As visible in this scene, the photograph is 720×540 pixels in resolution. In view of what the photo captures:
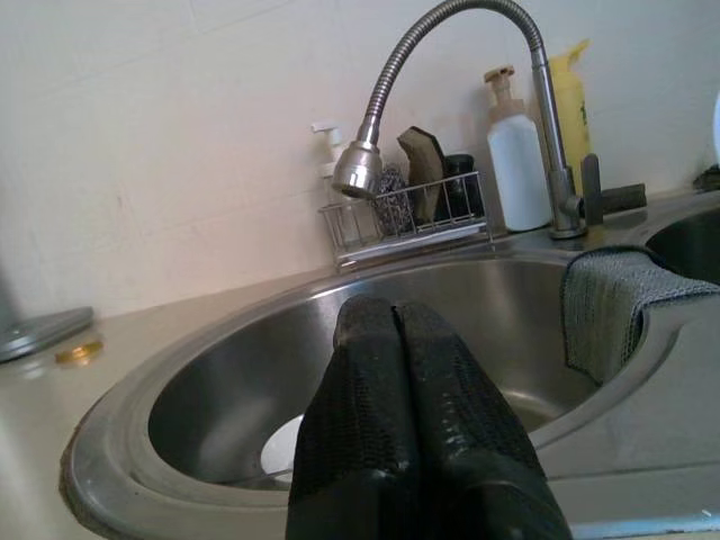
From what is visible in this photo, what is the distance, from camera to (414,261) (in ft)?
1.769

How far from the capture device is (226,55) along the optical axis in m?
0.595

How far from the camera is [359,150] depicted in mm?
367

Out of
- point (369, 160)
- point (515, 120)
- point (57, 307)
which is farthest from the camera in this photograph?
point (57, 307)

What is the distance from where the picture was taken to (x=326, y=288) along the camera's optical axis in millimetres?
536

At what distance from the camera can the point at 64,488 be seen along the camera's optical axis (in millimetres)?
231

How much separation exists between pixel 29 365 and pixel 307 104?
0.460 meters

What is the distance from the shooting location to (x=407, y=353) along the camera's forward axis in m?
0.073

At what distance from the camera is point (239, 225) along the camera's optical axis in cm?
64.7

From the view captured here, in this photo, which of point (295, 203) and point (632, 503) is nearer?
point (632, 503)

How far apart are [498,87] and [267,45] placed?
0.976ft

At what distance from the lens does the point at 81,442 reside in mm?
277

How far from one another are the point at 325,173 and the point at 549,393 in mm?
352

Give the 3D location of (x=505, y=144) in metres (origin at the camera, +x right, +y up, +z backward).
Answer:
(0.159, 0.142, -0.512)

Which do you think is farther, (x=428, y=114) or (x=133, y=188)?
(x=133, y=188)

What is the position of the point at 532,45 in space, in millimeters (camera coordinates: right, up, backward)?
(162, 217, -436)

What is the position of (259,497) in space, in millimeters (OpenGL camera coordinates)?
(-45, -97, -194)

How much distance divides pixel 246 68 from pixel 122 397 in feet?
1.455

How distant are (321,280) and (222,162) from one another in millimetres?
224

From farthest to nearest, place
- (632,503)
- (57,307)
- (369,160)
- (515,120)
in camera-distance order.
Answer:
(57,307) > (515,120) > (369,160) > (632,503)

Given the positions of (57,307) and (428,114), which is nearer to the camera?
(428,114)

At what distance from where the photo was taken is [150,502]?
204mm

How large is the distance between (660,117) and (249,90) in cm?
50.6
